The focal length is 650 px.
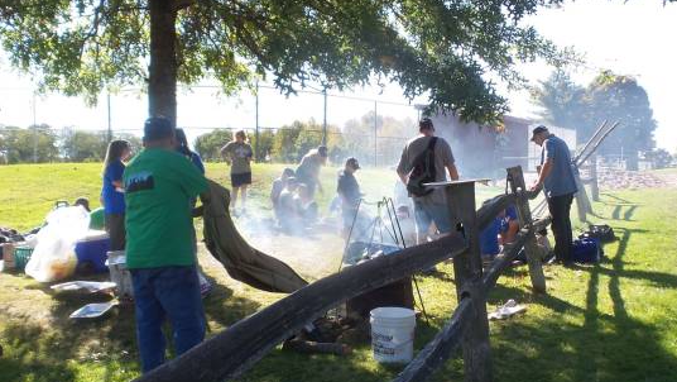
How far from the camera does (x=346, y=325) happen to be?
5321 mm

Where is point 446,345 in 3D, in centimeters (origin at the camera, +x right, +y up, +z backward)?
(48, -68, -287)

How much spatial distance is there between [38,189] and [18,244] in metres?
8.90

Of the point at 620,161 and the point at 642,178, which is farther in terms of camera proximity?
the point at 620,161

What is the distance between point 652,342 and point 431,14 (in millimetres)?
3395

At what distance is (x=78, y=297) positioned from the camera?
6994mm

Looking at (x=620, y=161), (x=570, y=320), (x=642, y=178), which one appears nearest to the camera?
(x=570, y=320)

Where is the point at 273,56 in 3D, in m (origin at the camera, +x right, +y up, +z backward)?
(-0.59, 1.22, -5.99)

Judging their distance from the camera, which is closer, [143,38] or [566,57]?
[566,57]

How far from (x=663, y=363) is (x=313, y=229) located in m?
8.44

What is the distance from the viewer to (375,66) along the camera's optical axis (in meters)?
6.28

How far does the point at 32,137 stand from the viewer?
24.4 meters

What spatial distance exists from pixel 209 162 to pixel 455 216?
17.0 metres

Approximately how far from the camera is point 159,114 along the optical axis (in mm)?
6936

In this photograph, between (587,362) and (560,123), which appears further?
(560,123)

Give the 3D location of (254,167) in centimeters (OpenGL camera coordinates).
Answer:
(-231, 64, -1805)

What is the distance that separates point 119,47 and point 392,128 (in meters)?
12.5

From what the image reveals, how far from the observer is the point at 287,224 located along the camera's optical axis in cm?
1236

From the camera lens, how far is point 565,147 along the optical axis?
7945 mm

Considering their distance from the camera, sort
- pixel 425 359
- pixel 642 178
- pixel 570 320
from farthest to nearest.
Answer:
pixel 642 178
pixel 570 320
pixel 425 359

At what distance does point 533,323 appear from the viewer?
5344 millimetres

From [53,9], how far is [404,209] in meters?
5.31

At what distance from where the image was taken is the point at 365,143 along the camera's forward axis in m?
19.7
